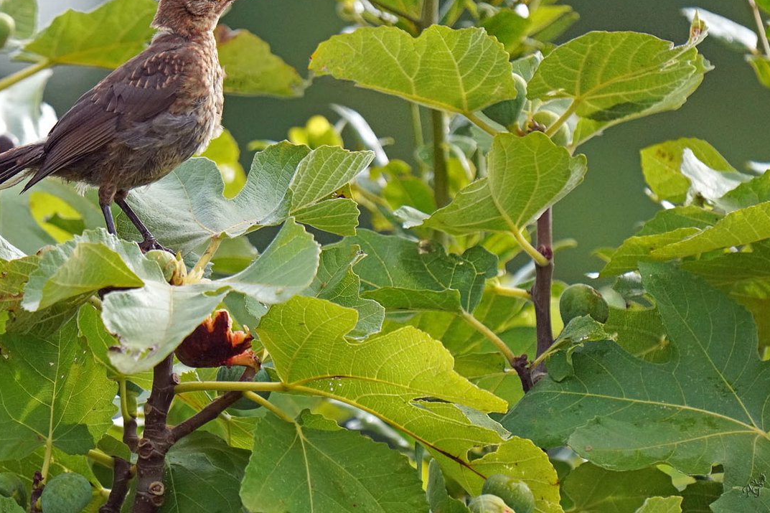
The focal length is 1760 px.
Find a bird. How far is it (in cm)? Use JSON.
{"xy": [115, 118], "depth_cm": 112.0}
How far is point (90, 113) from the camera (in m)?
1.120
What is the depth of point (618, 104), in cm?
90.7
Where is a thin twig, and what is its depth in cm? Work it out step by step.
Position in the image: (542, 288)
Opposite edges: (540, 372), (549, 206)
Span in pixels = √((549 − 540)² + (372 − 206)²) = 166 px
Actual span ≈ 8.5 cm
Depth = focal length × actual span / span in pixels = 1760 × 8.5 / 166 = 90.1 cm
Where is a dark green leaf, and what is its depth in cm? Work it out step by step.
Position in the image: (251, 204)
Opposite edges: (120, 229), (371, 159)
Span in pixels = √((371 − 120)² + (229 − 159)²) = 261 px
Actual span ≈ 13.2 cm
Depth = focal length × actual span / span in pixels = 1760 × 13.2 / 261 = 89.0 cm
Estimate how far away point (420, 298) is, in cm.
88.9
